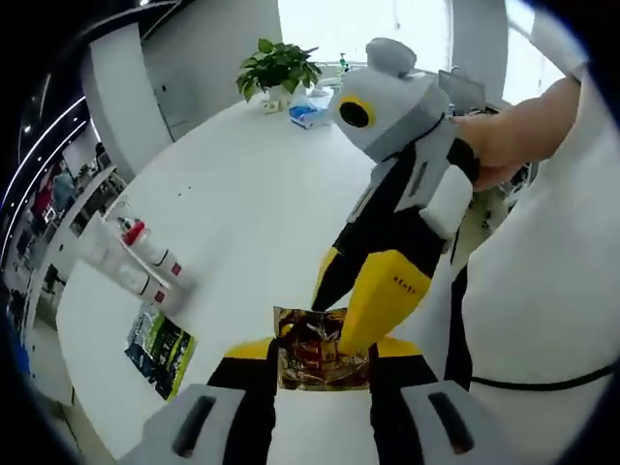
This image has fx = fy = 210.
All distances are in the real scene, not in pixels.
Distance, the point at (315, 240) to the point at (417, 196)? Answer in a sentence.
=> That's roughly 22.7 centimeters.
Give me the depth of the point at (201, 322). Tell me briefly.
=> 23.7 centimeters or so.
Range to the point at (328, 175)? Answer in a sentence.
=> It's 39.8 centimeters away.
